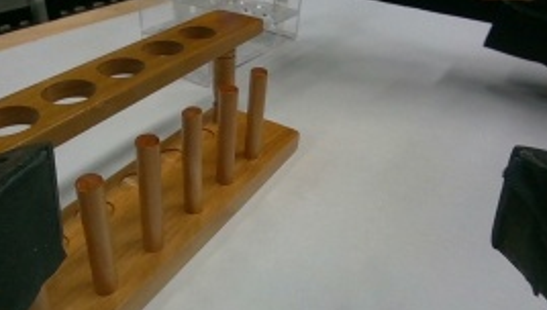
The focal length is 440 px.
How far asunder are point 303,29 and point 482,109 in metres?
0.224

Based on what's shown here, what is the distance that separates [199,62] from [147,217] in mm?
85

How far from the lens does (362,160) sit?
1.007 feet

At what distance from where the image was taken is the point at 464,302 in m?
0.215

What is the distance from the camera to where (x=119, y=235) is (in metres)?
0.208

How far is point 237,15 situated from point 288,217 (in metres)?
0.130

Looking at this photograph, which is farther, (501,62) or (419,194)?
(501,62)

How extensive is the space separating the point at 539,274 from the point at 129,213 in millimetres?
184

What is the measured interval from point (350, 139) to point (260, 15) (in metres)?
0.174

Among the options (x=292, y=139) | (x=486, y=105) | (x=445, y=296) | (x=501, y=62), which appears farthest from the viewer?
(x=501, y=62)

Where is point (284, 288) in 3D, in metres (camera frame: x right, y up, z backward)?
(0.005, -0.063, -0.213)

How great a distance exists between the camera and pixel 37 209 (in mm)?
76

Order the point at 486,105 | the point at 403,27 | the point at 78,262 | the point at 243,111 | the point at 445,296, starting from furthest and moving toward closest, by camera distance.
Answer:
the point at 403,27 → the point at 486,105 → the point at 243,111 → the point at 445,296 → the point at 78,262

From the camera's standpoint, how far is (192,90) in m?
0.373

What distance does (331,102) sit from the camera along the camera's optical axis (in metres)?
0.372

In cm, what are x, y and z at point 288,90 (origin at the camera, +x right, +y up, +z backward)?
(1.2, 5.6, -38.5)

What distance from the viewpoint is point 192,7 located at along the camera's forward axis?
357 mm

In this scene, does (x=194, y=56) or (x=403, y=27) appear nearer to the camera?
(x=194, y=56)

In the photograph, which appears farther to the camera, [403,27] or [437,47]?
[403,27]

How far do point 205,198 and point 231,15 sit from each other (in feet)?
0.391

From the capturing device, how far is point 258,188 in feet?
0.889

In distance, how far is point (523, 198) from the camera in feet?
0.276

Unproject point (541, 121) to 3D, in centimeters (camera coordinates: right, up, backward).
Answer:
(21.2, 2.7, -37.0)
